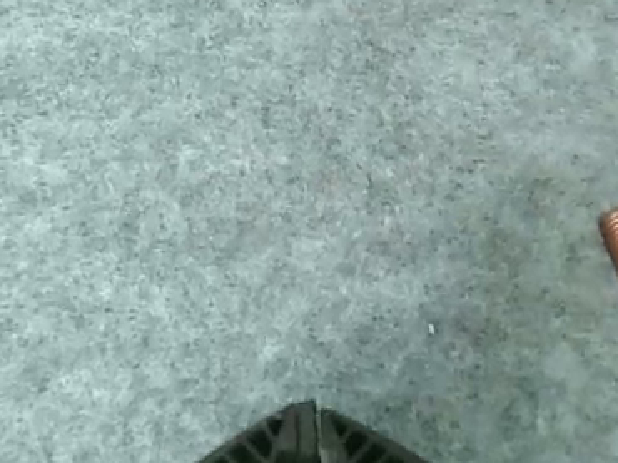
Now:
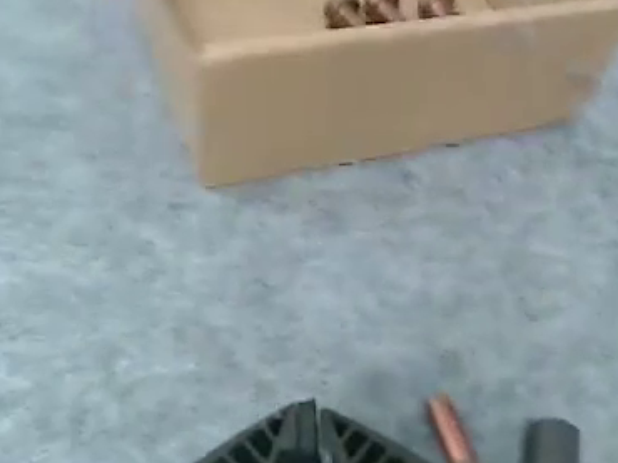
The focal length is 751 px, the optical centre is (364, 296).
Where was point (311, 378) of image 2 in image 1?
[444, 179]
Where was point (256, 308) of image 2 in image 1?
[367, 83]
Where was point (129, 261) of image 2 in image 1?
[195, 16]
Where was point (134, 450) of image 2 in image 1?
[206, 266]
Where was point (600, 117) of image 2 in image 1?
out of view
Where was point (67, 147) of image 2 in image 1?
out of view
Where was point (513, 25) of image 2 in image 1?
out of view
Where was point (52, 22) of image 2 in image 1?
out of view
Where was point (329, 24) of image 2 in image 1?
out of view
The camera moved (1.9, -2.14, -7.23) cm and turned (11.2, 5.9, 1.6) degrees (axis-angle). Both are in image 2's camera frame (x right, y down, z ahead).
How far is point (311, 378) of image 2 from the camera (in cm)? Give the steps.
Match in image 1: (444, 179)
Lens distortion: small
With the camera's turn undone = (444, 179) rotated by (-11.2, -5.9, -1.6) degrees = (364, 326)
Parallax in x = 364 - 311 = 53 px
Pixels from centre = 364 - 364 = 0 px
Depth = (focal length × move right - pixels from centre × move ahead) / parallax = (751 × 1.9 - 0 × (-7.23)) / 53 = (1426.9 - 0) / 53 = 1426.9 / 53 = 26.9 cm
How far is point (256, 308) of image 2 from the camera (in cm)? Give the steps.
Match in image 1: (367, 83)
Lens distortion: small
With the camera's turn undone = (367, 83) rotated by (-11.2, -5.9, -1.6) degrees = (287, 236)
Parallax in y = 236 - 308 = -72 px
Pixels from centre = 236 - 296 = -60 px
Depth = (focal length × move down - pixels from centre × move ahead) / parallax = (751 × (-2.14) - (-60) × (-7.23)) / (-72) = (-1607.14 - 433.8) / (-72) = -2040.94 / (-72) = 28.3 cm
